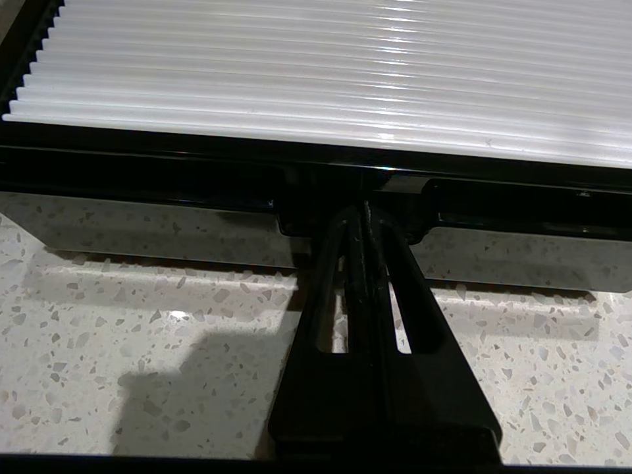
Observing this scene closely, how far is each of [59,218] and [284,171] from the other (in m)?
0.075

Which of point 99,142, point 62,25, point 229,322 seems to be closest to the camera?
point 99,142

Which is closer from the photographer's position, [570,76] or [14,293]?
[570,76]

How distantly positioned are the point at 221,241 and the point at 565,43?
0.134m

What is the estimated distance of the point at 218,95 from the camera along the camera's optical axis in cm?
12.4

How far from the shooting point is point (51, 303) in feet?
0.534

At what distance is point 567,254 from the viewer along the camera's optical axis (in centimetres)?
13.3

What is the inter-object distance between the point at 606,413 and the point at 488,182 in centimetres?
10.7

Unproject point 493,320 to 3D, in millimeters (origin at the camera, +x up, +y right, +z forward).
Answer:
(-33, 70, 167)

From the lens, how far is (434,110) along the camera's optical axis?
12.5cm

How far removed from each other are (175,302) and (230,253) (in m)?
0.033

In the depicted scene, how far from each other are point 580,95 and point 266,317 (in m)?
0.130

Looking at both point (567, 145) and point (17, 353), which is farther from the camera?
point (17, 353)

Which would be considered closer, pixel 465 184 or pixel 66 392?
pixel 465 184

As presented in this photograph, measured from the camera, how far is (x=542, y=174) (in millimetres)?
115

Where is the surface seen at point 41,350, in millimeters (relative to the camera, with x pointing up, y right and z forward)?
(-41, -98, 155)

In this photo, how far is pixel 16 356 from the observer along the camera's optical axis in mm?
154

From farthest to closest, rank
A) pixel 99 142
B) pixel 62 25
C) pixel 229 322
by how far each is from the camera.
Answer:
pixel 229 322
pixel 62 25
pixel 99 142

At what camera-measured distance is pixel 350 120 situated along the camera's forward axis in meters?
0.122

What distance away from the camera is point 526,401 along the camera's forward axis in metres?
0.154

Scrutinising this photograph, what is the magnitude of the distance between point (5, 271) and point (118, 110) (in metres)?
0.094

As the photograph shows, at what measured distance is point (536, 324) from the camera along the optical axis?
6.58 inches

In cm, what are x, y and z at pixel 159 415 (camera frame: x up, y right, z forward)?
(-6.1, -5.3, 14.7)
